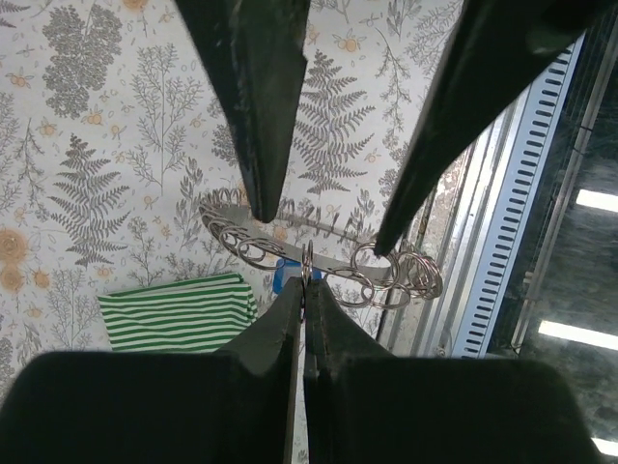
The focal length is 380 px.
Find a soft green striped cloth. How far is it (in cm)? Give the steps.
Position in the image: (189, 316)
Endpoints: (108, 331), (256, 306)
Apparent size = √((256 − 108)² + (331 − 306)²) = 150 px
True size ≈ 18.9 cm
Distance = focal length × true size / apparent size = 380 × 18.9 / 150 = 47.9 cm
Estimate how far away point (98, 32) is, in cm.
41.7
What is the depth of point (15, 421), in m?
0.03
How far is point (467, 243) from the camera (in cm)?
43.6
